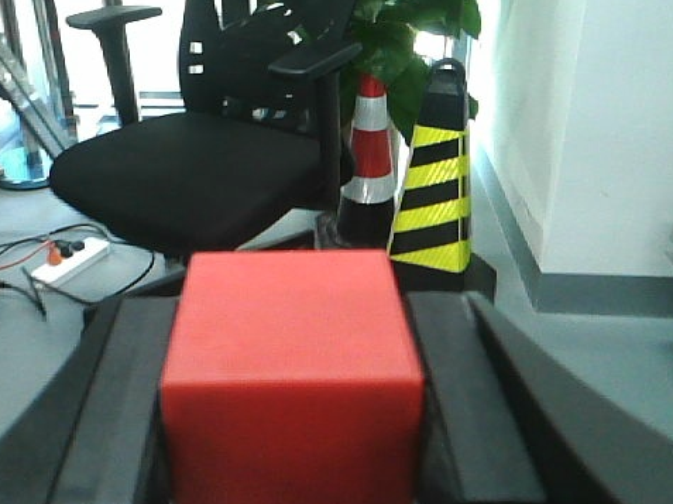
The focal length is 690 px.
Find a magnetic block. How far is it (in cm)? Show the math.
Location: (294, 383)
Edge pixels: (162, 381), (422, 381)
Size in pixels = 422 - 162 = 260 px
Actual size: about 2.9 cm
Distance from the camera = focal length * actual size / size in pixels = 690 * 2.9 / 260 = 7.7 cm
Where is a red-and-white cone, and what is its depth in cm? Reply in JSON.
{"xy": [366, 196], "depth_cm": 181.8}
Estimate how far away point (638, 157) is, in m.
1.431
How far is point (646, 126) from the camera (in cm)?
140.5
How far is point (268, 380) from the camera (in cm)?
7.8
